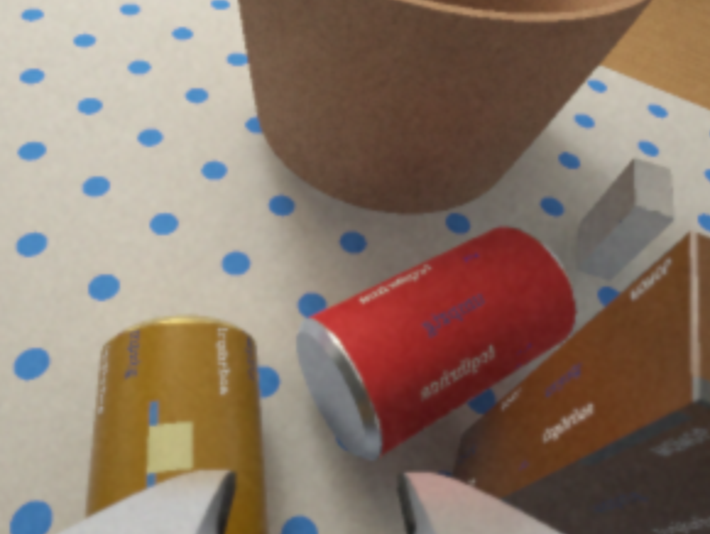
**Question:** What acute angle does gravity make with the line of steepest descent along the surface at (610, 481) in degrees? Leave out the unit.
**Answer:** 0

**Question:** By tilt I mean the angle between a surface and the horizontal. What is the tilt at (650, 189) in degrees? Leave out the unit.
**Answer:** 1

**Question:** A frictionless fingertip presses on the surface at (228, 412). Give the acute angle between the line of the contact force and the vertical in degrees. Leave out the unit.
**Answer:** 38

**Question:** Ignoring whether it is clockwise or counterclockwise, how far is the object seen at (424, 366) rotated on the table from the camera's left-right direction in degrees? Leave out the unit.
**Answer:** 32

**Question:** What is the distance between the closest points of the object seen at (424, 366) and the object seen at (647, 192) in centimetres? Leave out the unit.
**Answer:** 6

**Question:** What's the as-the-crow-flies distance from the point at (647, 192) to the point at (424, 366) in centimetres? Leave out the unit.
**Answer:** 17

